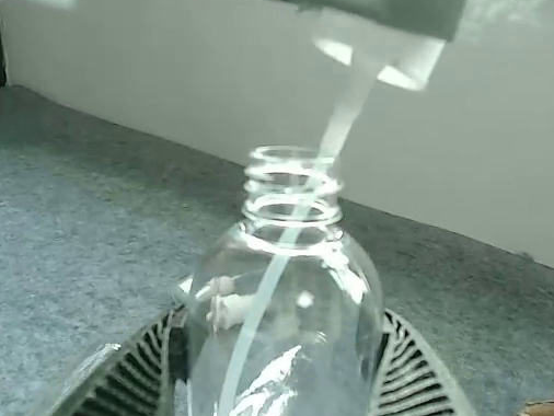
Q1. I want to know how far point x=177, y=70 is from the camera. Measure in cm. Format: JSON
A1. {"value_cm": 55.6}

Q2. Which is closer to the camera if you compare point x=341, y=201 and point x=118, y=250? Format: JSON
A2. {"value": "point x=118, y=250"}

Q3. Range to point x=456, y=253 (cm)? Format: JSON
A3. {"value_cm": 43.2}

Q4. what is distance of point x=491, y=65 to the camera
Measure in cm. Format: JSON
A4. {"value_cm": 40.2}

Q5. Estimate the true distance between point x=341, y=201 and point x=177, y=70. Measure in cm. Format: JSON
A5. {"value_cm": 23.5}

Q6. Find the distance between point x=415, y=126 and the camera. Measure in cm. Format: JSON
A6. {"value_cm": 44.8}

